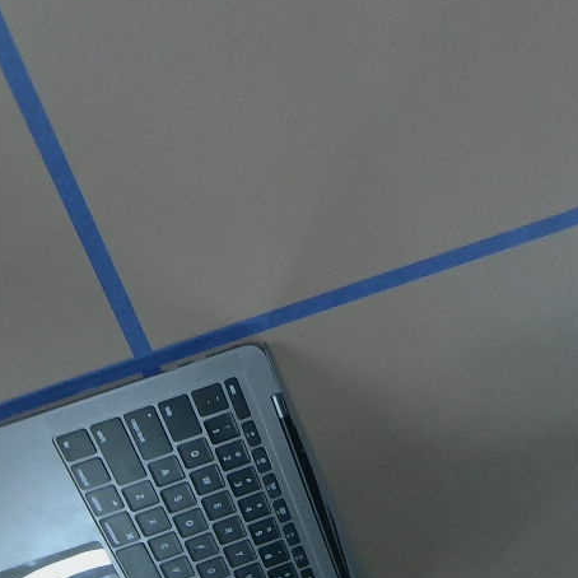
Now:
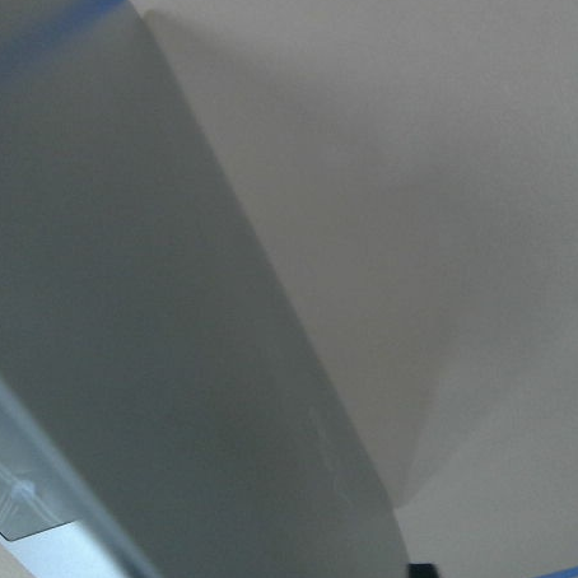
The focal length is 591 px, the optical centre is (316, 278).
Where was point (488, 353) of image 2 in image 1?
[473, 563]
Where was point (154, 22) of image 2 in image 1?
[275, 349]
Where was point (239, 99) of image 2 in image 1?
[324, 397]
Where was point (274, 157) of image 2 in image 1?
[341, 433]
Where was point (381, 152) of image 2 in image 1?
[414, 430]
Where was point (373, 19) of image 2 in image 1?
[420, 353]
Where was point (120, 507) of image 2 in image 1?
out of view
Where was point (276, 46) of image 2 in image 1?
[355, 366]
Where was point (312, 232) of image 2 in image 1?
[360, 482]
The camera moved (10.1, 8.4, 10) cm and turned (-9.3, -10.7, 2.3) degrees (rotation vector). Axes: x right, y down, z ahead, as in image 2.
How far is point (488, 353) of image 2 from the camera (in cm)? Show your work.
In image 1: (473, 563)
Lens distortion: small
With the camera's turn undone = (473, 563) rotated by (9.3, 10.7, -2.3) degrees = (594, 459)
Parallax in x = 594 - 488 = 106 px
Pixels from centre = 594 - 316 = 278 px
Depth = (focal length * move right - pixels from centre * move ahead) / parallax = (591 * 10.1 - 278 * 10) / 106 = (5969.1 - 2780) / 106 = 3189.1 / 106 = 30.1 cm
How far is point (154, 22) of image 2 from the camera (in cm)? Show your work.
In image 1: (275, 349)
Lens distortion: small
With the camera's turn undone = (275, 349) rotated by (9.3, 10.7, -2.3) degrees = (387, 252)
Parallax in x = 387 - 154 = 233 px
Pixels from centre = 387 - 316 = 71 px
Depth = (focal length * move right - pixels from centre * move ahead) / parallax = (591 * 10.1 - 71 * 10) / 233 = (5969.1 - 710) / 233 = 5259.1 / 233 = 22.6 cm
